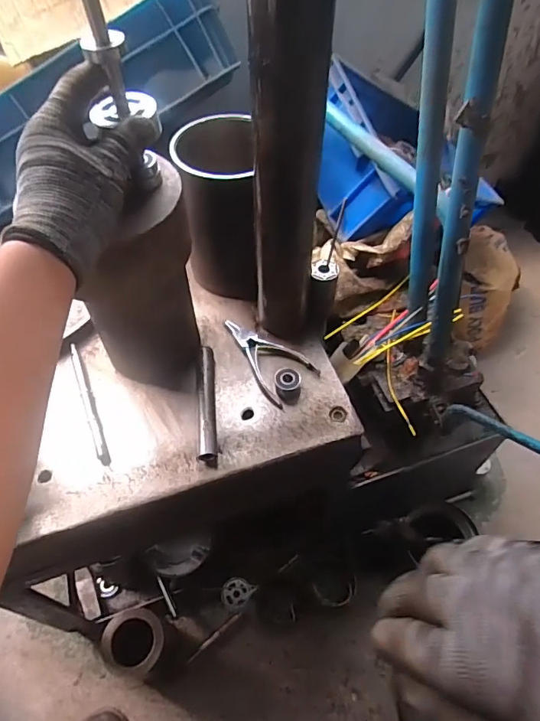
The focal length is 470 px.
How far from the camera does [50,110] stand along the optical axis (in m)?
0.332

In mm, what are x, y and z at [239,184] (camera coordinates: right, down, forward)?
(-34, -201, 538)

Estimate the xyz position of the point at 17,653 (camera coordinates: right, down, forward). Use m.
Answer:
(-0.419, 0.485, 0.781)

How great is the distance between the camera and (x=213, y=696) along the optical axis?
744 millimetres

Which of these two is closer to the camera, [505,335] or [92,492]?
[92,492]

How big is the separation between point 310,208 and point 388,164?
252 mm

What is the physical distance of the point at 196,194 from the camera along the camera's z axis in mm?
533

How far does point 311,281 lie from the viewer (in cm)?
58.0

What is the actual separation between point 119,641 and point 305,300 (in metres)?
0.547

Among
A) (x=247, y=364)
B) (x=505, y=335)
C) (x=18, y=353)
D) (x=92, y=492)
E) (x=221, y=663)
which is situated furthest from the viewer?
(x=505, y=335)

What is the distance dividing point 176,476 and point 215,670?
0.458 m

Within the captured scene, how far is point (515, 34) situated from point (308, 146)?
1004 millimetres

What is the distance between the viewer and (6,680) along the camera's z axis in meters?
0.761

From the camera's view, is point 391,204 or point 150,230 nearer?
point 150,230

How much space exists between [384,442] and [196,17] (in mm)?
611

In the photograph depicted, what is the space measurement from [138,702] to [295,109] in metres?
0.847

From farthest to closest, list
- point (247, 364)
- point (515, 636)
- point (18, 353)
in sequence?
point (247, 364) → point (18, 353) → point (515, 636)

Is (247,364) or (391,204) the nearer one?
(247,364)

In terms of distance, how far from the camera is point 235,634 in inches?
30.55

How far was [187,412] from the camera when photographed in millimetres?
535

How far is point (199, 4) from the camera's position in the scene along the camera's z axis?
588 millimetres

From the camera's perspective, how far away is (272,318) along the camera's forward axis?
23.57 inches

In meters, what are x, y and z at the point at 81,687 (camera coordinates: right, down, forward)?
(-0.299, 0.519, 0.748)
